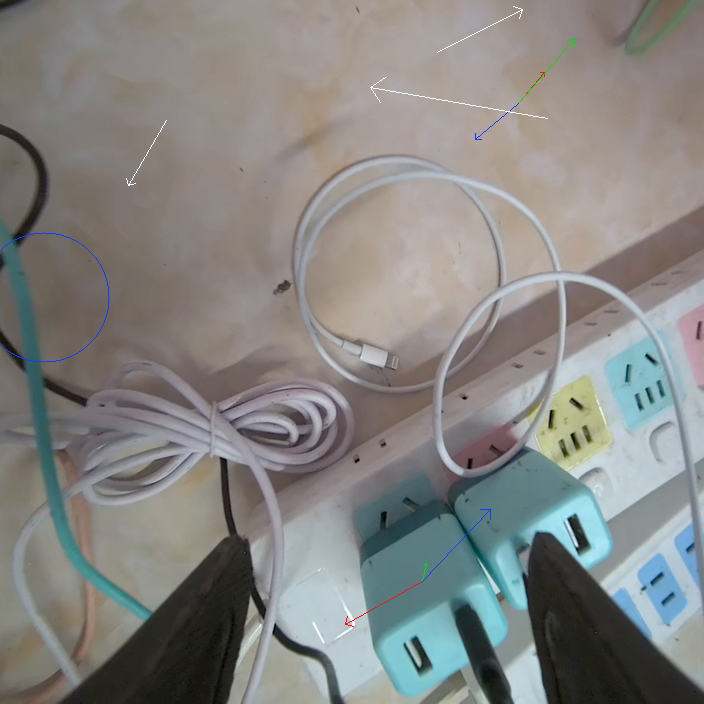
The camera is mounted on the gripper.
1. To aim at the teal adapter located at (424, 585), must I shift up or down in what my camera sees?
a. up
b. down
b.
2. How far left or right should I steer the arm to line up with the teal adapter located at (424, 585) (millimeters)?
right 14 mm
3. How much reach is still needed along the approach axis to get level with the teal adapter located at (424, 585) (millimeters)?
18 mm
